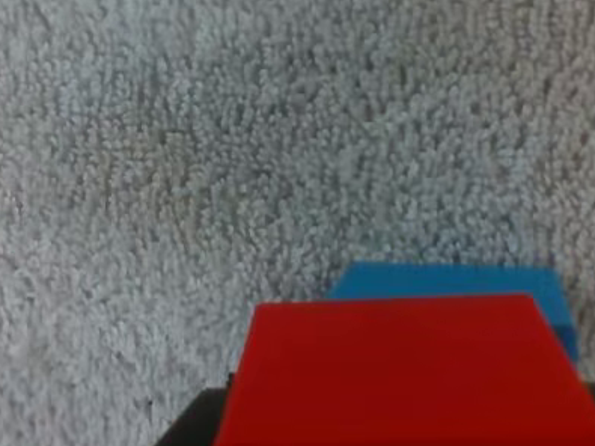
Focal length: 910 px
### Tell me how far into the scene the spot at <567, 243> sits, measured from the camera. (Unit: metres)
Roughly 0.171 m from the viewpoint.

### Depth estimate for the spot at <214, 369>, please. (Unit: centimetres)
It's 18.7 cm away.

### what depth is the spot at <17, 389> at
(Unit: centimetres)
I'd say 19.5 cm.

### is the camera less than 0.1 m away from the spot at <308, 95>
no

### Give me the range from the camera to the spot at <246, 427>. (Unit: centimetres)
It's roughly 9.4 cm from the lens.

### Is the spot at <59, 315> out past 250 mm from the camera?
no

